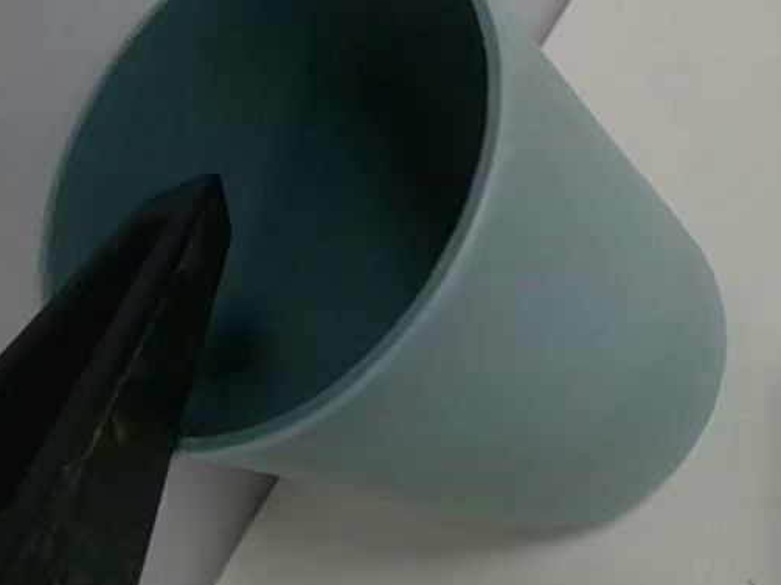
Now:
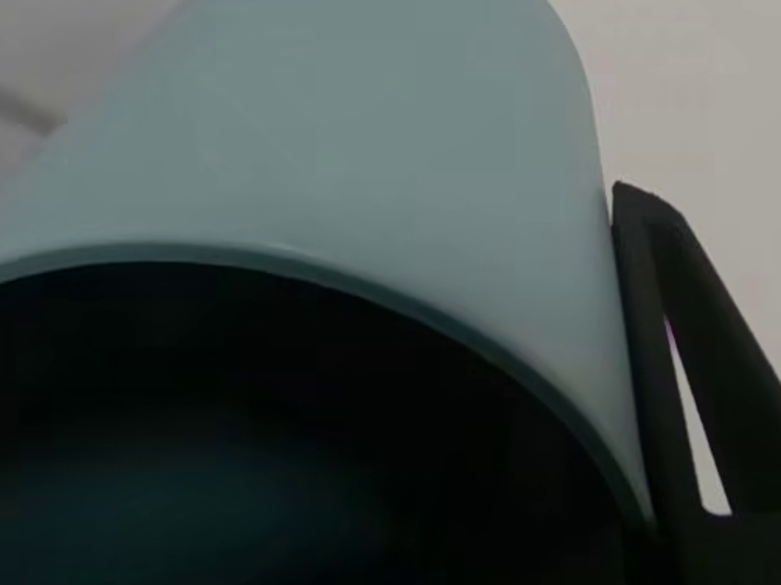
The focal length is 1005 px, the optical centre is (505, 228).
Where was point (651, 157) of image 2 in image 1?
out of view
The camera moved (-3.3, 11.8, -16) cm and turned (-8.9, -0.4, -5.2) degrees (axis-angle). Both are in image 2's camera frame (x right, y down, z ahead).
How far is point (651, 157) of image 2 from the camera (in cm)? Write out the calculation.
Same point in image 1: out of view, so can't triangulate
Depth by eye ≈ 35.2 cm
